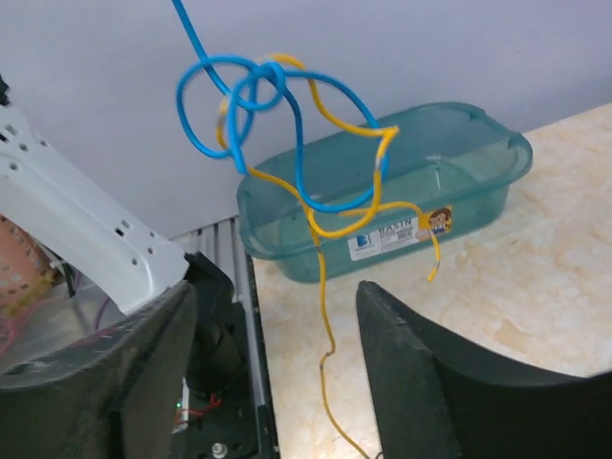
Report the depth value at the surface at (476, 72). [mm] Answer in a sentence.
The depth of the surface at (476, 72) is 647 mm.

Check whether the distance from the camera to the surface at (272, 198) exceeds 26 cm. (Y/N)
Y

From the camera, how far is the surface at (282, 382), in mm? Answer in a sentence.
The distance between the lens and the surface at (282, 382) is 434 mm.

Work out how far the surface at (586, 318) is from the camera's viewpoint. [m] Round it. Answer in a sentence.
The surface at (586, 318) appears at a camera distance of 0.40 m.

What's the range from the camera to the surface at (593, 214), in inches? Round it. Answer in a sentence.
The surface at (593, 214) appears at a camera distance of 19 in.

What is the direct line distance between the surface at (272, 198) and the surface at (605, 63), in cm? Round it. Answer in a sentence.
The Euclidean distance from the surface at (272, 198) to the surface at (605, 63) measures 58 cm.

